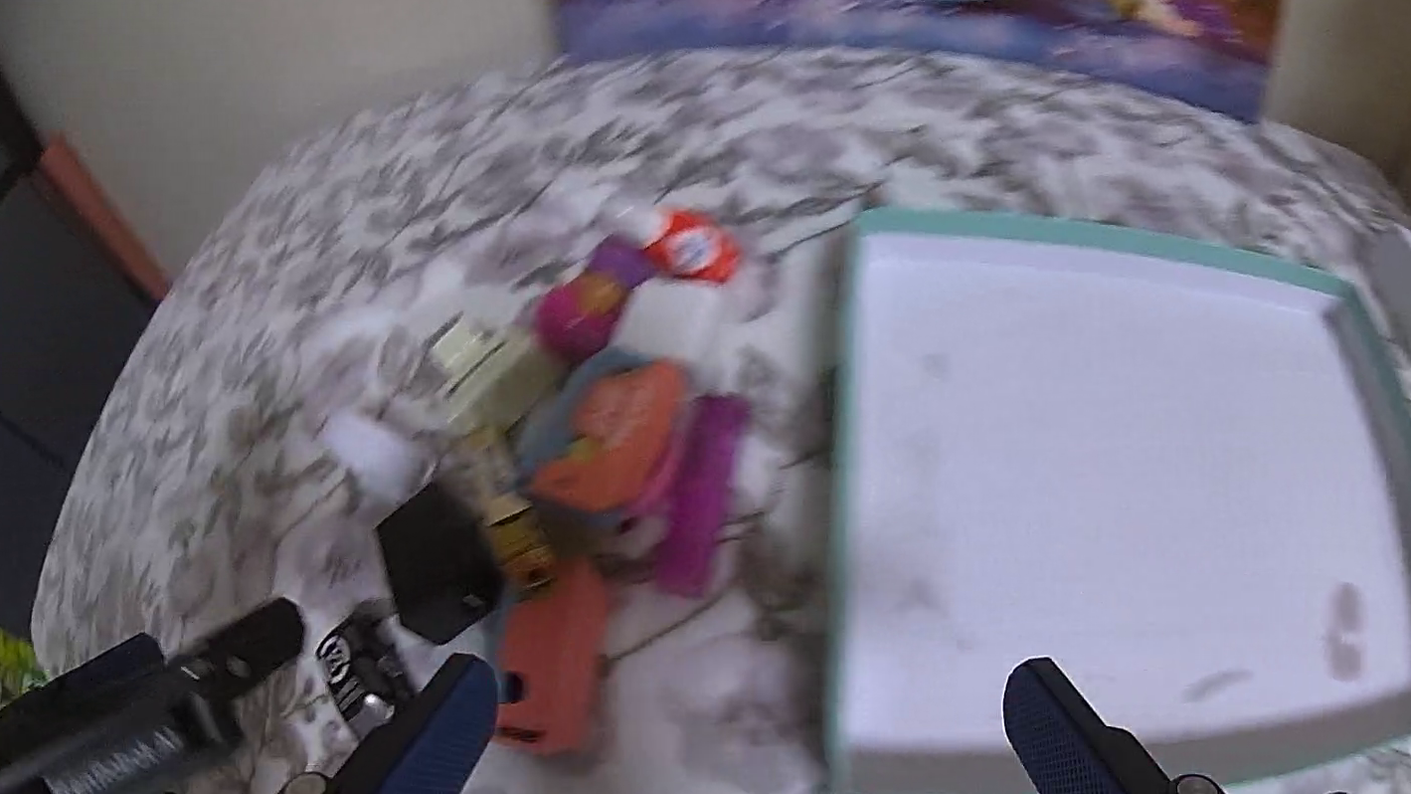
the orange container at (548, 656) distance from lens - 192 mm.
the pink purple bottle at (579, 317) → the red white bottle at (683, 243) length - 54 mm.
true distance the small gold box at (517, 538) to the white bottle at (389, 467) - 84 mm.
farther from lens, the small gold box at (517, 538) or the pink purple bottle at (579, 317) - The pink purple bottle.
